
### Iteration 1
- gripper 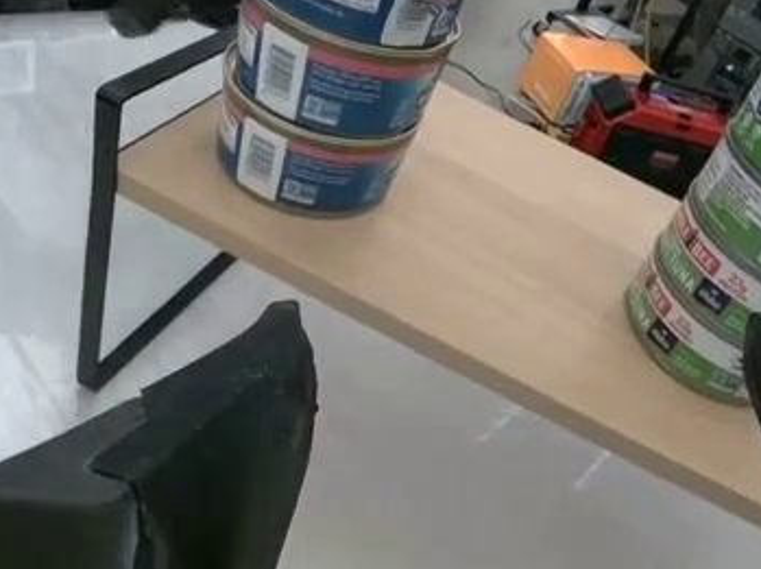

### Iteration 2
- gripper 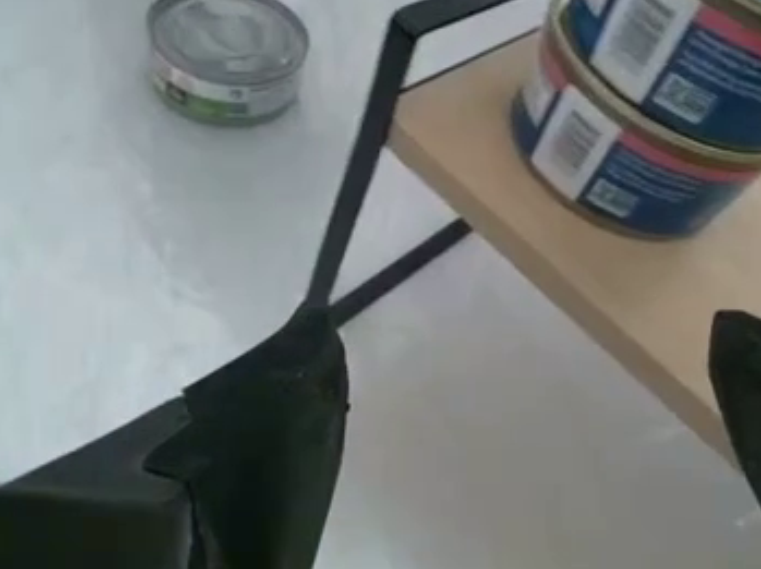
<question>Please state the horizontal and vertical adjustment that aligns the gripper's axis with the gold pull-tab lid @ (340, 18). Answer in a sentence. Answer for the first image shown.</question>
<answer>Adjust 5.5 centimetres to the left and 3.4 centimetres up.</answer>
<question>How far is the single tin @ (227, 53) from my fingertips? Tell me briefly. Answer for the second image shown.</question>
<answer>About 34.7 centimetres.</answer>
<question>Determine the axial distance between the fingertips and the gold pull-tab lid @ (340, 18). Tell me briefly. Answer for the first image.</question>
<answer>Roughly 15.4 centimetres.</answer>
